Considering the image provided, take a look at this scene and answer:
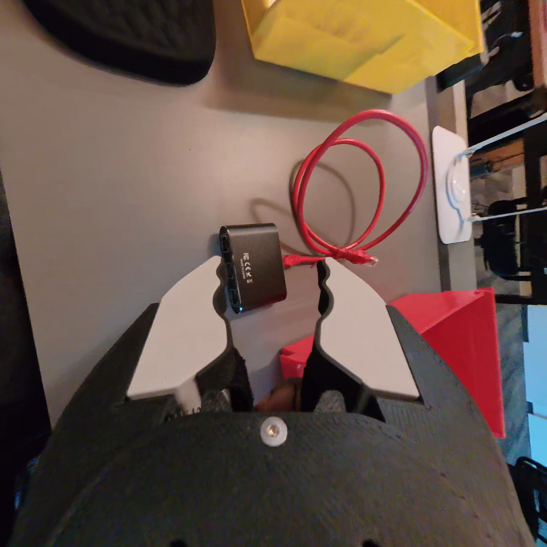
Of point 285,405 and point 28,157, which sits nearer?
point 28,157

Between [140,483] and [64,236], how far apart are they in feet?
0.550

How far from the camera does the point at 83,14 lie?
142 millimetres

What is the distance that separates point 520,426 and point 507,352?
1.210m

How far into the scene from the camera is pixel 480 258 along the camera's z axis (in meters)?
2.572

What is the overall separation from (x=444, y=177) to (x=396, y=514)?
0.572m

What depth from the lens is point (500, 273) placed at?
5.062 ft

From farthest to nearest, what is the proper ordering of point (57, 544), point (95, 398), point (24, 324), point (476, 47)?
point (476, 47)
point (24, 324)
point (95, 398)
point (57, 544)

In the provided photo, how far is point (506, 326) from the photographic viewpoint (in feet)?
9.932

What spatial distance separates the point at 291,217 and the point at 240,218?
0.062 metres

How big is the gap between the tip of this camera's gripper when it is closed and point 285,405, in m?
0.150

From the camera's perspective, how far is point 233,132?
21.6cm

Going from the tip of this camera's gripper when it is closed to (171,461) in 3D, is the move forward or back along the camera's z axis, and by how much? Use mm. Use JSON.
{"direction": "back", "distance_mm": 99}

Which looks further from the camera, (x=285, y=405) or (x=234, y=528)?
(x=285, y=405)

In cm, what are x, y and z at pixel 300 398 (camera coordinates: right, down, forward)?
(2.5, 11.8, 21.6)

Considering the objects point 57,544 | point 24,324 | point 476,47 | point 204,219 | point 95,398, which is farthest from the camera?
point 476,47

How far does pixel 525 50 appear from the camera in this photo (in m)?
1.152

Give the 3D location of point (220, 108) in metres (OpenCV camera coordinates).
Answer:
(-0.048, -0.150, 0.209)

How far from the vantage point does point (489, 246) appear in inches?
59.59

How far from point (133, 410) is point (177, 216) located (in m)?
0.160

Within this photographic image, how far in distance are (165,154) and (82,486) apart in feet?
0.659

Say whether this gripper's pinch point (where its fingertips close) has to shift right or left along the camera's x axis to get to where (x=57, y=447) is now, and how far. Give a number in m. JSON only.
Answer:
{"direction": "left", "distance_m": 0.047}

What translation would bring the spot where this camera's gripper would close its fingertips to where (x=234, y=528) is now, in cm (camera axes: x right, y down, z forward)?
(-0.6, 5.0, -10.7)

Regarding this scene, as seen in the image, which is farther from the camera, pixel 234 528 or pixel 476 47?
pixel 476 47

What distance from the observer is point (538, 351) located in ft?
10.857

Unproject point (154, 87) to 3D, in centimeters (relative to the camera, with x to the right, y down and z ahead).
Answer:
(-9.3, -14.6, 18.0)

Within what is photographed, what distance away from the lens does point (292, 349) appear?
0.229 meters
